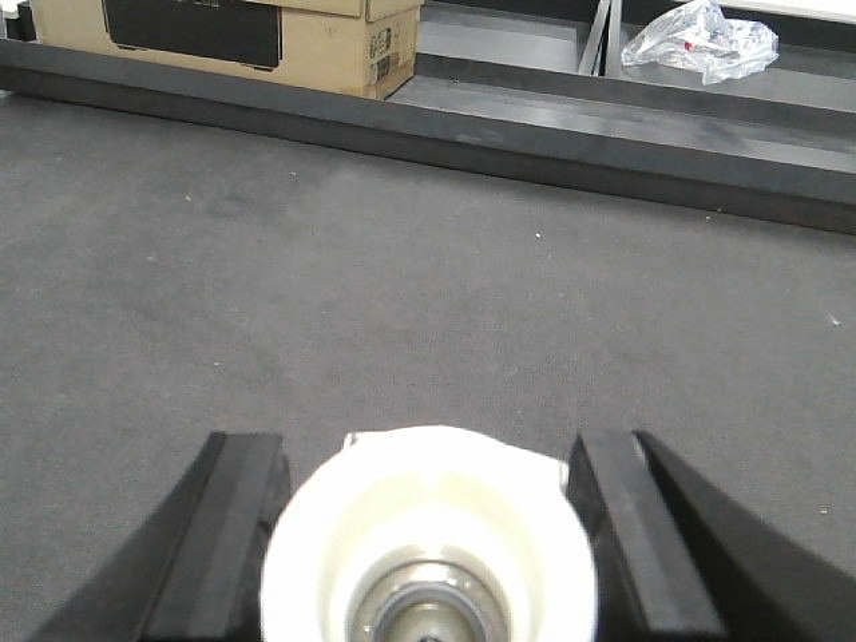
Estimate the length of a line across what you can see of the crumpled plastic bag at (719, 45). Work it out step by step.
True size ≈ 28.4 cm
Edges: (644, 28), (777, 58)
Size in pixels = √((777 - 644)² + (58 - 28)²) = 136 px
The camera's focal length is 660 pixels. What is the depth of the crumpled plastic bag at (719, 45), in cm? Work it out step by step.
Distance = focal length · true size / size in pixels = 660 · 28.4 / 136 = 137.8 cm
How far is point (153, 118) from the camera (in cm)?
94.0
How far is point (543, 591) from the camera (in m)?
0.088
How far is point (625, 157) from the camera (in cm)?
80.6
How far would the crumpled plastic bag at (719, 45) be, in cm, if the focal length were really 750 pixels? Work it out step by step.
Distance = focal length · true size / size in pixels = 750 · 28.4 / 136 = 156.6 cm
